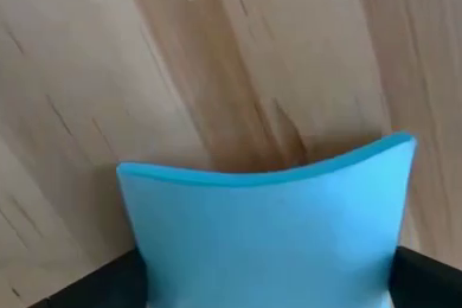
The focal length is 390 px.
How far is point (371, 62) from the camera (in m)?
0.08
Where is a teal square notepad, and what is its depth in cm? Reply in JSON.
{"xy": [265, 220], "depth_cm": 8.0}
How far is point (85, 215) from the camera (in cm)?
9.7
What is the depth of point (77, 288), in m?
0.08
